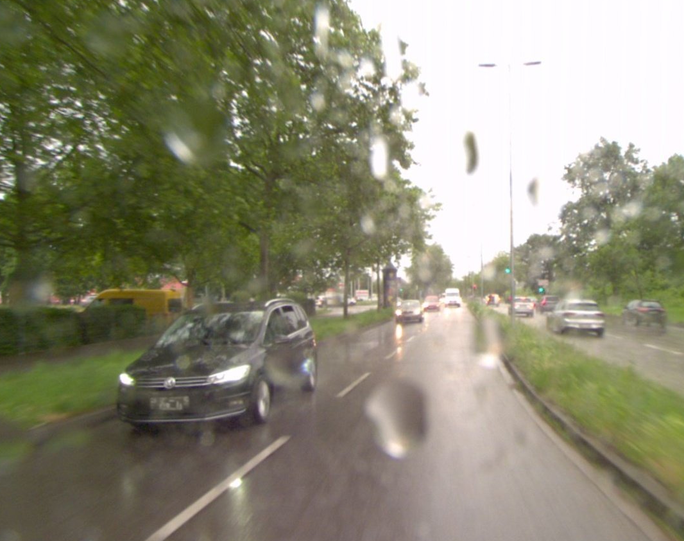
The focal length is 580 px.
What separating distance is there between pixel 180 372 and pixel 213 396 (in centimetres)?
50

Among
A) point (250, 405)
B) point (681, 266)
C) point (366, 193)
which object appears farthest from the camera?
point (681, 266)

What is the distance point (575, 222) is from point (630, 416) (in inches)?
2756

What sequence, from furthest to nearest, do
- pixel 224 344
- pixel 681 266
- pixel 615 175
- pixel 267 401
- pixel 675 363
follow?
pixel 615 175
pixel 681 266
pixel 675 363
pixel 224 344
pixel 267 401

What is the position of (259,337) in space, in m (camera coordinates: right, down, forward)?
(-1.19, 1.04, 9.20)

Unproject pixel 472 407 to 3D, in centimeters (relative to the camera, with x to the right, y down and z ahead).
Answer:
(209, 213, 879)

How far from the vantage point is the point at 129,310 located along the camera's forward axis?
26.5 metres

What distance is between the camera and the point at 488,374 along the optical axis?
41.5ft

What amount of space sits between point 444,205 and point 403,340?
54.5 ft

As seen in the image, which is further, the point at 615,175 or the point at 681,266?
the point at 615,175

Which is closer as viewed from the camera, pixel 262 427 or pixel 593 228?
pixel 262 427

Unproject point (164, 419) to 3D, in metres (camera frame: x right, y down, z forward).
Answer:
(-2.02, 1.76, 7.09)

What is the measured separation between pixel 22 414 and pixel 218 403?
3.96m

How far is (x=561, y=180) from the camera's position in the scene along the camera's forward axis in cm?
7697

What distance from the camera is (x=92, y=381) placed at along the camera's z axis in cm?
1134

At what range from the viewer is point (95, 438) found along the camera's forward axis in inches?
324

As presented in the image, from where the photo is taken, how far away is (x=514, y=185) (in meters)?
21.4

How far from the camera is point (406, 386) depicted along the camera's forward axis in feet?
37.5

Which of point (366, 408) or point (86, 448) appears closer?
point (86, 448)

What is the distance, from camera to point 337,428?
776cm

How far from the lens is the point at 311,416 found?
8.82 metres

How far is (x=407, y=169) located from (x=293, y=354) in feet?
46.2

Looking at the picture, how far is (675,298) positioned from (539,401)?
174 ft
